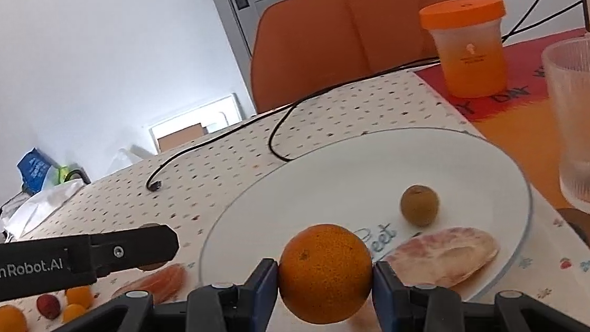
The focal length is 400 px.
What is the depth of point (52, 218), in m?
0.53
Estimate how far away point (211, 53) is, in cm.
167.6
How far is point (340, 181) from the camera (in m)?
0.30
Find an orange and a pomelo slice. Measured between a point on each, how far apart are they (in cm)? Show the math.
Orange: pixel (325, 272), depth: about 12.6 cm
Pomelo slice: pixel (443, 256), depth: about 18.9 cm
Difference across the image: about 6.0 cm
Depth difference = 18.9 - 12.6 = 6.3 cm
Total distance = sqrt(difference across the image^2 + depth difference^2) = sqrt(6.0^2 + 6.3^2) = 8.7 cm
